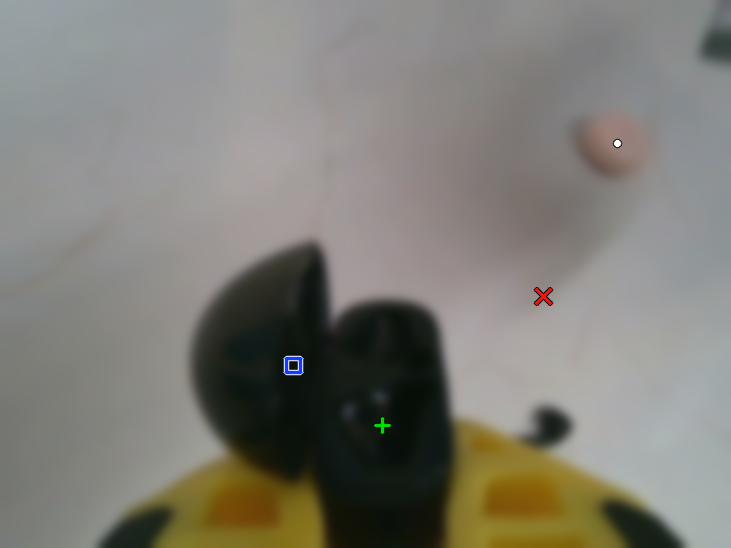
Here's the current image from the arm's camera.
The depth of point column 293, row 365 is 3 in.
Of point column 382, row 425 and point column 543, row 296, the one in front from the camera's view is point column 382, row 425.
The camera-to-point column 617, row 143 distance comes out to 13 in.
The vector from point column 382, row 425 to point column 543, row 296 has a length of 9 in.
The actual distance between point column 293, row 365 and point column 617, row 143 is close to 13 in.
